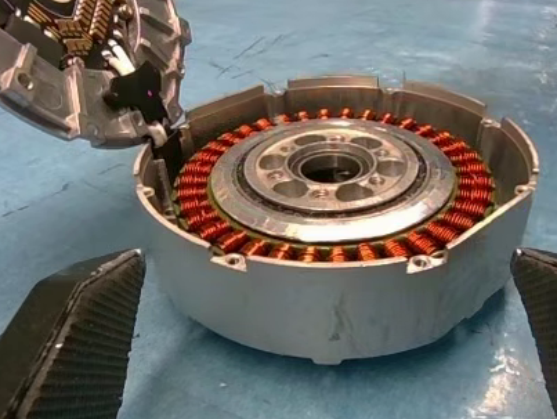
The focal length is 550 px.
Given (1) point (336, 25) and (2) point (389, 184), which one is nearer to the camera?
(2) point (389, 184)

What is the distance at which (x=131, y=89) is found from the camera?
0.14m

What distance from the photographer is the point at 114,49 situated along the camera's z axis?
147 millimetres

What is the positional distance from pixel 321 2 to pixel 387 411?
360mm

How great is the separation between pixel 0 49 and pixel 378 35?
26.1 cm

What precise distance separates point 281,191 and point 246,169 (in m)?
0.01

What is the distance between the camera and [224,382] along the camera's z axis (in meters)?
0.12

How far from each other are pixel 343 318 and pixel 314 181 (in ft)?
0.17

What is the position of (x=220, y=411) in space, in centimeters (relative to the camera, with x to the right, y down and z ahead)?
(-1.2, 4.3, 11.4)

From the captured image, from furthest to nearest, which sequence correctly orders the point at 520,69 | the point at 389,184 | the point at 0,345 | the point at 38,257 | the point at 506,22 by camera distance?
the point at 506,22
the point at 520,69
the point at 38,257
the point at 389,184
the point at 0,345

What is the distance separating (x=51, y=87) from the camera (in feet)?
0.39

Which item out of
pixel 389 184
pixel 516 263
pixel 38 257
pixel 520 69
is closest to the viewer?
pixel 516 263

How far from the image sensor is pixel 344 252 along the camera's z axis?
0.375ft

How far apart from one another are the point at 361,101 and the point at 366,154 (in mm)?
37

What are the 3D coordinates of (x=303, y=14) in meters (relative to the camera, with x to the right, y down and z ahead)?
(0.017, -0.136, 0.383)

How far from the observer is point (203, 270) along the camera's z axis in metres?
0.11

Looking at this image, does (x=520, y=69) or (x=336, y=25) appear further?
(x=336, y=25)

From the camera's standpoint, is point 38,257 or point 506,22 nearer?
point 38,257

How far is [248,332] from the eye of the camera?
0.11 m

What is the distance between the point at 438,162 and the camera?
138 millimetres

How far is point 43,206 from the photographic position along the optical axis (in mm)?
188

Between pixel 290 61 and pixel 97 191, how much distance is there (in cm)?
14.5

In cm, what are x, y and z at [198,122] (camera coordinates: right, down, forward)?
(-2.3, -2.5, 16.1)
